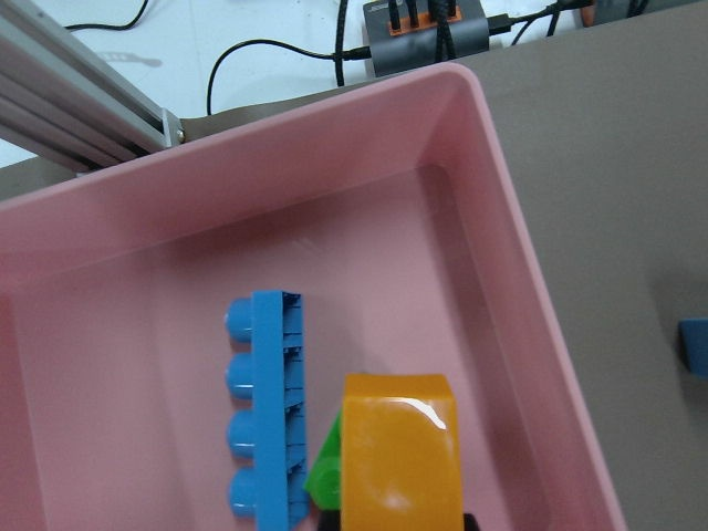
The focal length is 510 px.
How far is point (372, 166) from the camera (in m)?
0.30
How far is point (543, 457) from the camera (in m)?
0.27
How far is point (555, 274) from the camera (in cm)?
30.0
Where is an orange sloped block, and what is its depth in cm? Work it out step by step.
Location: (402, 480)
Endpoints: (342, 452), (458, 452)
Apparent size = 458 - 342 = 116 px
Real size: about 3.0 cm
Depth = focal length * real size / apparent size = 510 * 3.0 / 116 = 13.2 cm
